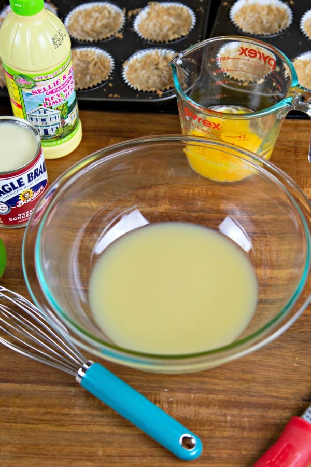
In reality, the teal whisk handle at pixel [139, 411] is 2.3 centimetres wide.
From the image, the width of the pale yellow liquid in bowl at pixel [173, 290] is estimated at 15.3 centimetres.
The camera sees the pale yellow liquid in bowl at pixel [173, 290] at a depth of 76.6 centimetres.
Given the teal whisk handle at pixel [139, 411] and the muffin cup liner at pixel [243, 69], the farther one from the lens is the muffin cup liner.
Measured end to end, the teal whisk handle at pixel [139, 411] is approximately 12.1 centimetres.
